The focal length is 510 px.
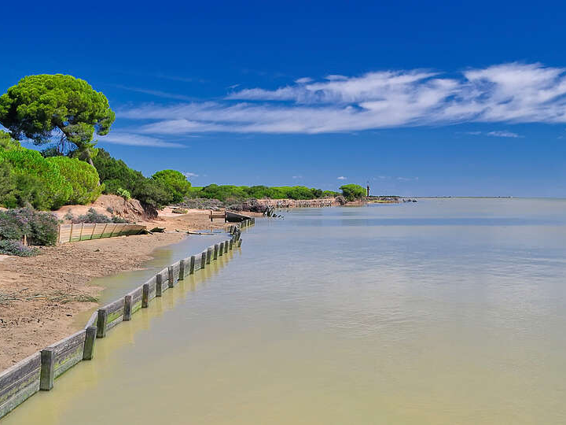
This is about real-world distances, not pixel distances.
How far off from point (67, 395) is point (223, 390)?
2671 mm

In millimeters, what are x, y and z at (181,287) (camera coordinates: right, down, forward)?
(-3811, 2840, 19502)

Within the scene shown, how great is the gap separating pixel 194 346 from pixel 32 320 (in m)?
4.06

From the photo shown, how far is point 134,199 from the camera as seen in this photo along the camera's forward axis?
53310 millimetres

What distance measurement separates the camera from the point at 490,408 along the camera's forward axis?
8652mm

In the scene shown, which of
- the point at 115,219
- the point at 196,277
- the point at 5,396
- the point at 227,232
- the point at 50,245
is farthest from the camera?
the point at 227,232

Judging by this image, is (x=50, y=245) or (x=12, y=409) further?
(x=50, y=245)

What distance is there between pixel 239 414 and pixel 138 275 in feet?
44.7

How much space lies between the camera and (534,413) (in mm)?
8497

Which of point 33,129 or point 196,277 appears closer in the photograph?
point 196,277

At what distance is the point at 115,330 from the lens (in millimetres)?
12955

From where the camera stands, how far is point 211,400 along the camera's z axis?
8.96 meters

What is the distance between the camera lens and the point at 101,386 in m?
9.42

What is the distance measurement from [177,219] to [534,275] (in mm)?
43687

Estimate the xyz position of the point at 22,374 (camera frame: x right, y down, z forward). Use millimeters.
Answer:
(-4107, 2549, 8217)

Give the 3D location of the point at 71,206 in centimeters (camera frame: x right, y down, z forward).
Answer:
(-1699, -47, 4186)

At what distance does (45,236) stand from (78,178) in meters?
18.5

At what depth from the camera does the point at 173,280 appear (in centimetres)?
1895

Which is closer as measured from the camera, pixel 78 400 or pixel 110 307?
pixel 78 400

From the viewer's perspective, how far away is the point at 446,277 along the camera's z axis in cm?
2233

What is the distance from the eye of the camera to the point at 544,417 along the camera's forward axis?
835 cm

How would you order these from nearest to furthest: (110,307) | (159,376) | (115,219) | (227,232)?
(159,376) → (110,307) → (115,219) → (227,232)

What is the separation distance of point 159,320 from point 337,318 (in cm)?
504
